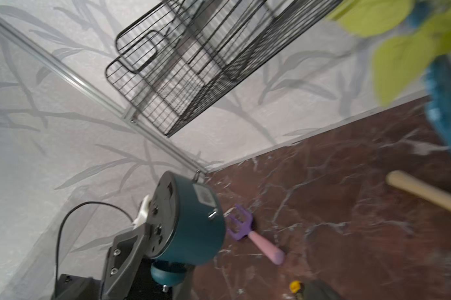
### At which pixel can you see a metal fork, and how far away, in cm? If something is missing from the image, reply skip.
skip

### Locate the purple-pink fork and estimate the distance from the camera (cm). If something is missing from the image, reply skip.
<258, 240>, 47.6 cm

